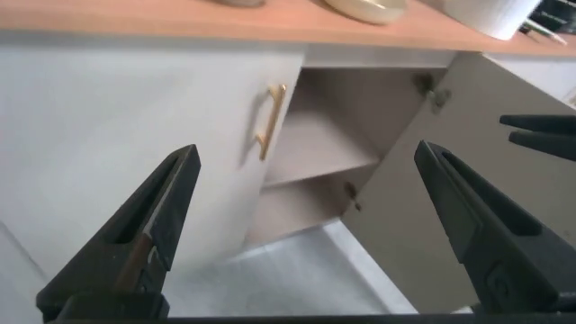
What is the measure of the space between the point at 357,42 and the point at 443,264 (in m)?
0.632

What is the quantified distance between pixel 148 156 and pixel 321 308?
0.734m

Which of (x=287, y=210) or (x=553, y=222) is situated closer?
(x=553, y=222)

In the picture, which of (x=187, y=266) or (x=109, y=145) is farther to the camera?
(x=187, y=266)

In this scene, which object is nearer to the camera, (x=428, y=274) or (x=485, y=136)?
(x=485, y=136)

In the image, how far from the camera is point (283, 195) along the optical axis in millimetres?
978

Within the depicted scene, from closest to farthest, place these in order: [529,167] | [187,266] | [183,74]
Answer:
[183,74] < [529,167] < [187,266]

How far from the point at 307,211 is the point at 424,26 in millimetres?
628

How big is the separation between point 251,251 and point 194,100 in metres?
0.694

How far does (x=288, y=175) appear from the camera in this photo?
0.680 m

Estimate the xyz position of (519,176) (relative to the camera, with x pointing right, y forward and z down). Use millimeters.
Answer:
(451, 563, 21)

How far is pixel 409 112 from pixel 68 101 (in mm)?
663

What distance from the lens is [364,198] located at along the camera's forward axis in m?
0.886

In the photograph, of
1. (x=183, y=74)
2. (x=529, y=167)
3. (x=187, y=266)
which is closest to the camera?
(x=183, y=74)

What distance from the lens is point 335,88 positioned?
0.931 metres

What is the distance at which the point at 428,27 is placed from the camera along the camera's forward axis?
1.652ft

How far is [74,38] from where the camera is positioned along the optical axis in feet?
0.824

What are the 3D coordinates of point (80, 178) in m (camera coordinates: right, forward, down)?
(-0.262, 0.374, 0.016)

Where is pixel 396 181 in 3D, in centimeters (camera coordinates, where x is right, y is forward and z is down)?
(29.2, 78.1, 4.1)

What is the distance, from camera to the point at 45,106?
0.285 meters

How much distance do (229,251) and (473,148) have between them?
25.12 inches

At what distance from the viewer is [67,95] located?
0.286m

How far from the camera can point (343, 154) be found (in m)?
0.782
